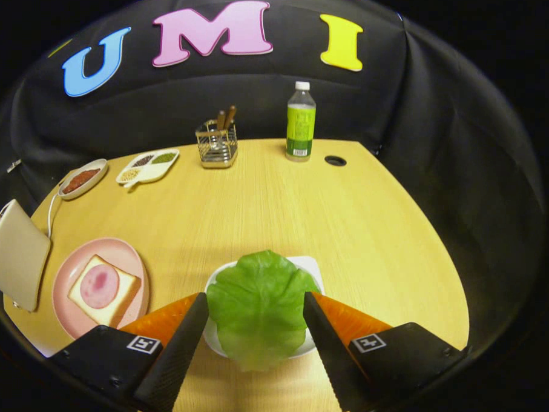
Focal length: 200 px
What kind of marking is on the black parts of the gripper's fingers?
Each one has a small black-and-white square marker on it.
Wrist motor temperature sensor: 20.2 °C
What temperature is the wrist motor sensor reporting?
The wrist motor sensor is reporting 20.2 °C.
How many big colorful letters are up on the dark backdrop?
Three letters
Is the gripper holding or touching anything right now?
It looks like the gripper's fingers are on either side of the green lettuce leaf, though it's hard to tell whether they have a firm hold on it.
Give me the depth of pixel (x=161, y=205). Reply in plain English.
From the lens, pixel (x=161, y=205) is about 0.336 m away.
Between pixel (x=273, y=192) and the white tray at (x=312, y=267), what's closest to the camera? Reply in plain English.
Of pixel (x=273, y=192) and the white tray at (x=312, y=267), the camera is closer to the white tray at (x=312, y=267).
